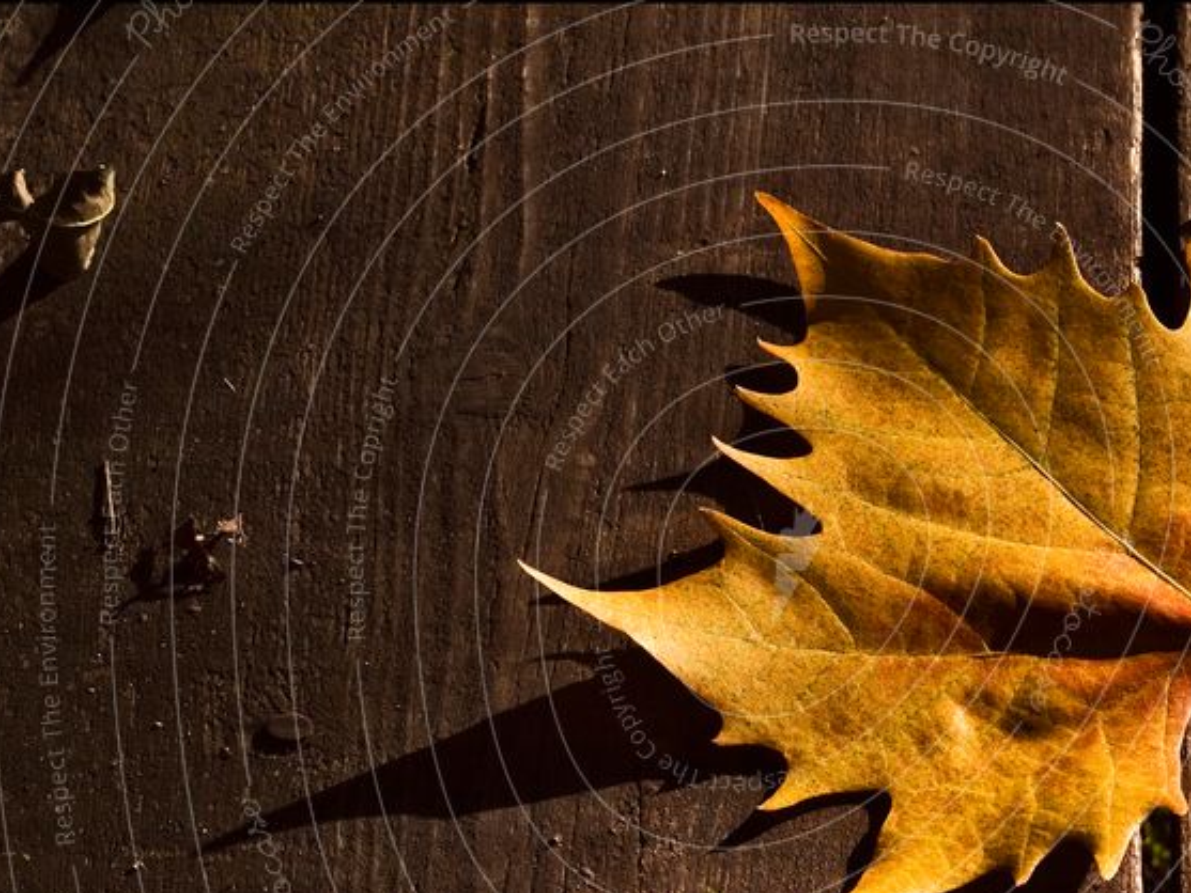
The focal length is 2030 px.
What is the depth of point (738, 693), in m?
0.30
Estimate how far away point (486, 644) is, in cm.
32.3
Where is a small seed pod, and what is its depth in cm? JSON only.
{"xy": [67, 218], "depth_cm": 32.8}
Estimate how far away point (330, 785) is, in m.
0.32
